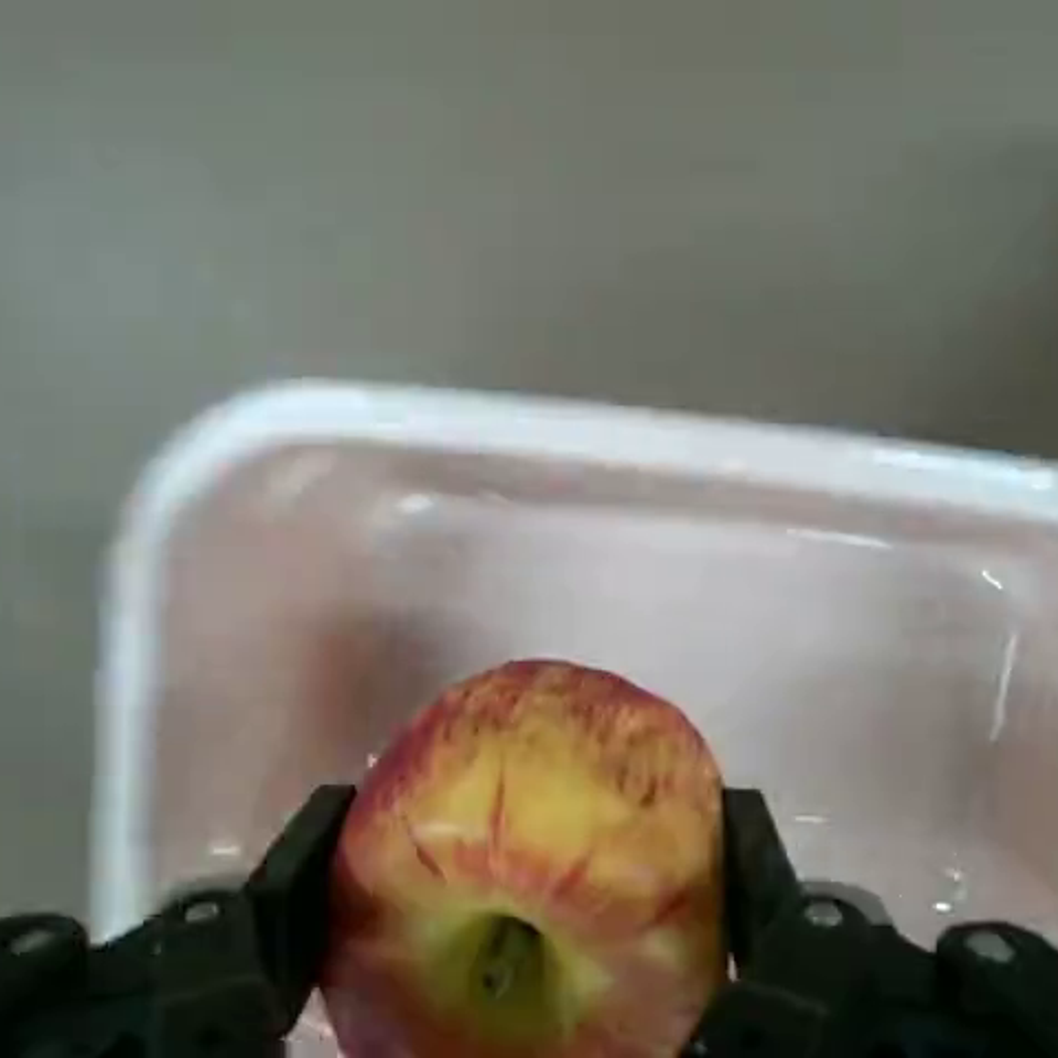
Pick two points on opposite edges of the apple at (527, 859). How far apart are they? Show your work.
Actual size ≈ 5.6 cm
Opposite edges: (336, 859), (719, 859)
Size in the image = 719 - 336 = 383 px
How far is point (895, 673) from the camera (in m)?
0.36
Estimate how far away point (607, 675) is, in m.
0.14
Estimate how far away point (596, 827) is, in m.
0.12
